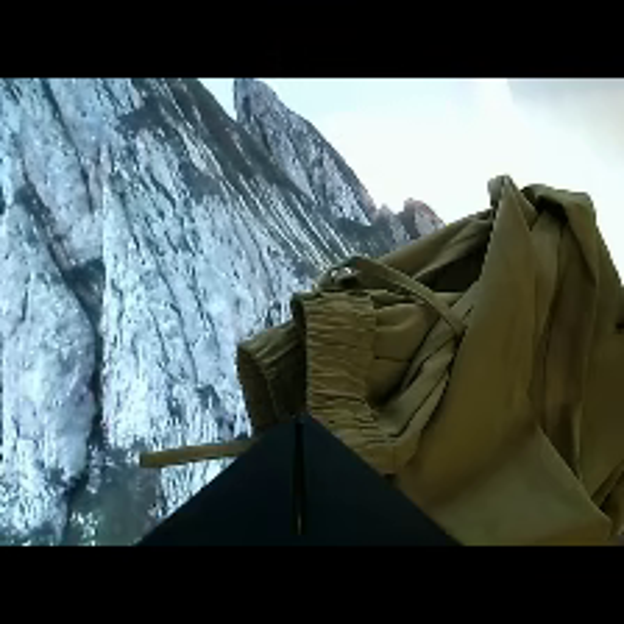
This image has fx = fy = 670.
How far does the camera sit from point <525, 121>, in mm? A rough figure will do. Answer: 517 millimeters
